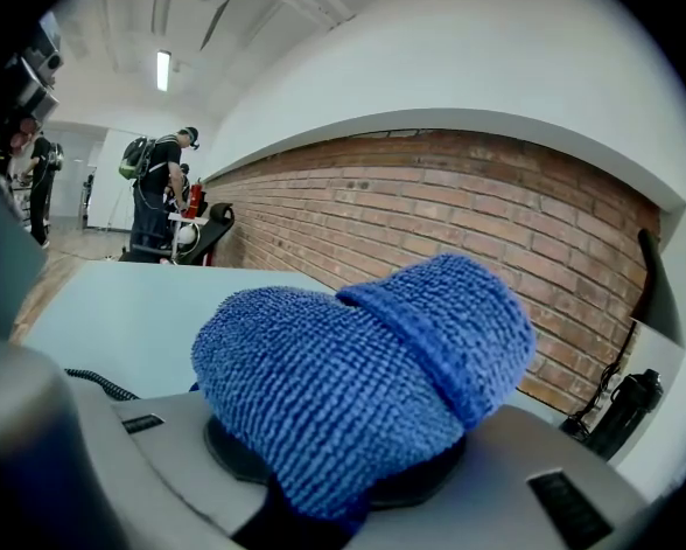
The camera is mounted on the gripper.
Question: Pick the farther one: the spot at pixel (212, 160) or the spot at pixel (440, 151).
Answer: spot at pixel (212, 160)

Question: What distance is the spot at pixel (337, 165) from the camera at (millimeters)? Number only.
Answer: 761

Question: If I'm looking through this camera, how far away is the spot at pixel (424, 248) (millimeters)? Number only.
Answer: 518

Question: How far apart, point to point, are the spot at pixel (456, 204) and the spot at pixel (212, 160) (millimeters)? Number only.
Answer: 3490

Question: Estimate the camera's range to the spot at pixel (456, 204). I need it in millimeters. Number only.
Answer: 462

Question: depth of the spot at pixel (303, 189)
I need it in millimeters. Number only.
Answer: 904

Question: Let me know the depth of the spot at pixel (372, 207). I need it in millimeters. Number only.
Answer: 638

